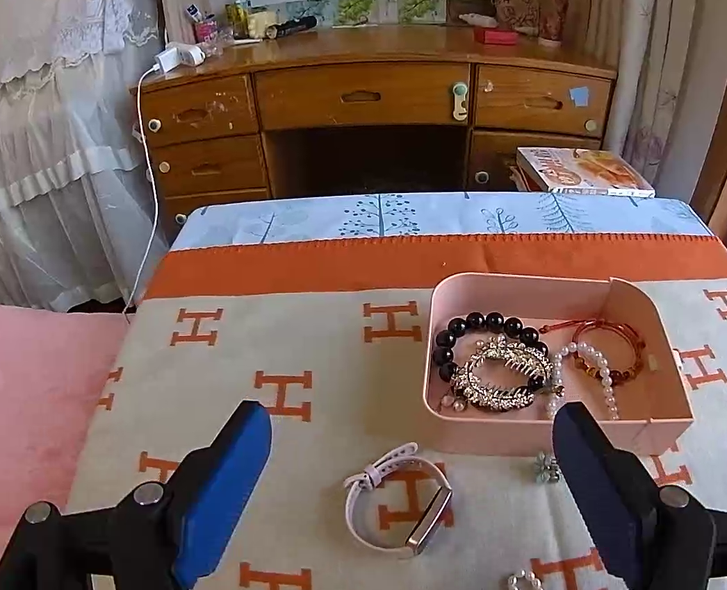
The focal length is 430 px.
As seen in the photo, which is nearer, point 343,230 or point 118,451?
point 118,451

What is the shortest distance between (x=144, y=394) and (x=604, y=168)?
0.850 m

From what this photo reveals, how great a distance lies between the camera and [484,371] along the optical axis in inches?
11.72

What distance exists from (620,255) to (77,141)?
119.3 cm

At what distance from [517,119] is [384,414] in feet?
2.756

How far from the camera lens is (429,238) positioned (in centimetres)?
42.7

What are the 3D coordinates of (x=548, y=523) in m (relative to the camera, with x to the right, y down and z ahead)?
(0.111, 0.141, 0.218)

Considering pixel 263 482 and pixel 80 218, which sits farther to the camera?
pixel 80 218

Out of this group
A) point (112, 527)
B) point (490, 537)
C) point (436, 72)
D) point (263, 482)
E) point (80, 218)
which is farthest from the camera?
point (80, 218)

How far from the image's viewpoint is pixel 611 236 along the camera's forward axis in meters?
0.411

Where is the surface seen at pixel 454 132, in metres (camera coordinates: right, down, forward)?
(0.228, -0.420, 1.031)

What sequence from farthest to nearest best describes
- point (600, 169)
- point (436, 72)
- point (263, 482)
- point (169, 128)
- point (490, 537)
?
1. point (169, 128)
2. point (436, 72)
3. point (600, 169)
4. point (263, 482)
5. point (490, 537)

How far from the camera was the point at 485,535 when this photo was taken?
0.720ft

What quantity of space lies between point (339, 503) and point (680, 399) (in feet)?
0.763

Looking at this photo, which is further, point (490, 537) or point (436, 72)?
point (436, 72)

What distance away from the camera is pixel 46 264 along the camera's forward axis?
1156 mm

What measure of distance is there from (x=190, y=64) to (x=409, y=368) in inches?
39.87

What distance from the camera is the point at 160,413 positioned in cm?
30.1

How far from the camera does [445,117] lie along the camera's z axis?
35.69 inches

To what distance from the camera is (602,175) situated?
70.8 centimetres

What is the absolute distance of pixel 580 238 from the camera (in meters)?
0.411

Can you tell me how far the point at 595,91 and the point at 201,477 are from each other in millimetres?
1045

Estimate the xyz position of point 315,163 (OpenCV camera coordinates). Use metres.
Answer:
(-0.155, -0.407, 1.281)
